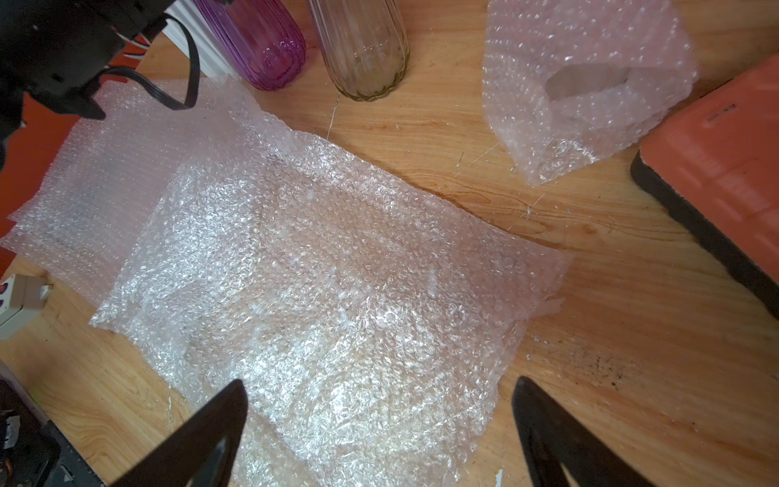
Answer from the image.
need to line the fingers up with the bubble wrap at (623, 41), which way, left or right?
Answer:
right
In the wrist-mounted camera's picture, how far above or below the tool's aim does the bubble wrap at (623, 41) appear? In centimeters, please. Leave out the unit. Positive means down.
Answer:
-11.0
Is the gripper going to be short of the bubble wrap at (623, 41) even after moving 5.5 cm in the direction it points? Reply YES or NO.
Answer:
YES.
